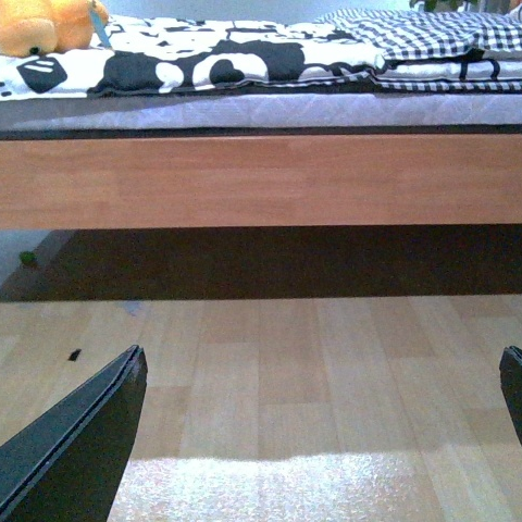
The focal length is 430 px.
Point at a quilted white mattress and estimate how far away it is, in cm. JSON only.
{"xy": [245, 111], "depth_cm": 74.7}
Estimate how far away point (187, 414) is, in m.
0.770
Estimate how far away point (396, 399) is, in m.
0.793
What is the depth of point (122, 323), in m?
0.986
